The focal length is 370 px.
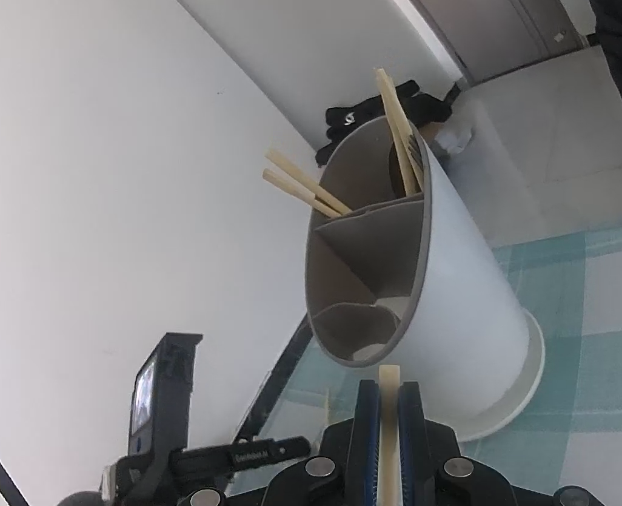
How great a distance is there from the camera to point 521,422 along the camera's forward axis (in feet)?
0.595

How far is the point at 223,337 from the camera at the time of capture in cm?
111.2

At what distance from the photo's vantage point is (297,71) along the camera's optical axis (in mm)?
1461

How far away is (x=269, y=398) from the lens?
1.135 m

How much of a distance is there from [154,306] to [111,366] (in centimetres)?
21.7

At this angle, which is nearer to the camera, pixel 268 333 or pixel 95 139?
pixel 95 139

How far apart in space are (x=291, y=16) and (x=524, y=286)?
1.676 m

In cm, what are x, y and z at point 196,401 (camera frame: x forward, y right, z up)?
(102.4, -36.0, -42.5)

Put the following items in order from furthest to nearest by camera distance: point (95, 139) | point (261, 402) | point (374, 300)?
point (261, 402) → point (95, 139) → point (374, 300)

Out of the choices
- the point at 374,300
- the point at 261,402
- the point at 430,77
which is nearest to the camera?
the point at 374,300

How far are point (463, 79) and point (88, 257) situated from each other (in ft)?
7.668

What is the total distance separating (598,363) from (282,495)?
0.205 metres

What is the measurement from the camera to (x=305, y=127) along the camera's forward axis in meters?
1.442

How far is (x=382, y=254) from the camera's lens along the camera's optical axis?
210 mm

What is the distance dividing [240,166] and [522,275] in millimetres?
1083

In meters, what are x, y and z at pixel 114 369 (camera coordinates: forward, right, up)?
(0.914, -0.567, -0.300)

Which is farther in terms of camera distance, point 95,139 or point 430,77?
point 430,77

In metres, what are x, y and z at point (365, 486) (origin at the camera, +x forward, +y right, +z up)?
(0.070, 0.010, -0.051)

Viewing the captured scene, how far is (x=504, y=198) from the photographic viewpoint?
1060mm

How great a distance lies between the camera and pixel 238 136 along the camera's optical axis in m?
1.232

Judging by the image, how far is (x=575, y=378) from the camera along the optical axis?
0.174 metres

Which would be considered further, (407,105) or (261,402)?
(407,105)

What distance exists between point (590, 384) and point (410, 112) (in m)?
1.307
